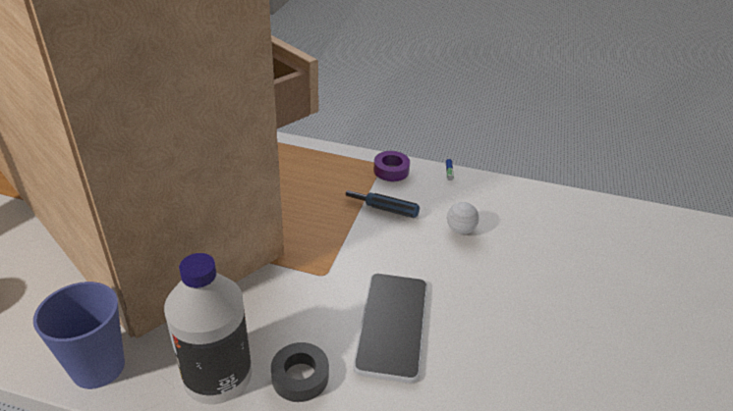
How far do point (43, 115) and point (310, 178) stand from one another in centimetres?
41.8

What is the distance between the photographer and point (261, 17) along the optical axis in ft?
1.79

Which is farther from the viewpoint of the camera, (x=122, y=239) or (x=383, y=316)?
(x=383, y=316)

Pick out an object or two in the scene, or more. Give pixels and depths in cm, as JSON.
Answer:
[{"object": "screwdriver", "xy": [387, 203], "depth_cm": 80.7}, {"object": "ball", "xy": [463, 218], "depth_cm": 76.4}, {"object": "cup", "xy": [78, 318], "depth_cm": 59.4}]

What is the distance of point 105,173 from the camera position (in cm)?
51.1

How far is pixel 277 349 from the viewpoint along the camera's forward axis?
0.63 m

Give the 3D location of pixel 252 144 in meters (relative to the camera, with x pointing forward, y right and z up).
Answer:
(0.615, -0.120, 0.064)

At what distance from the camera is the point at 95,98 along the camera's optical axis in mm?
472

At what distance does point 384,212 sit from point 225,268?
0.795ft

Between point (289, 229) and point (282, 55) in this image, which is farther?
point (289, 229)

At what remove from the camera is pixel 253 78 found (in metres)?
0.57

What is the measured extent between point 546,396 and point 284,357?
0.27m

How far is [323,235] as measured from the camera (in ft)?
2.54

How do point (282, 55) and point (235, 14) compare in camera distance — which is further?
point (282, 55)

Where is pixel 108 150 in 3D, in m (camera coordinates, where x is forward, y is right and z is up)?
(0.502, -0.220, 0.047)

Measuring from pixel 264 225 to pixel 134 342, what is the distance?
0.19 metres

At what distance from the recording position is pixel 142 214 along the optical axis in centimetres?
56.1

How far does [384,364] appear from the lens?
2.019ft
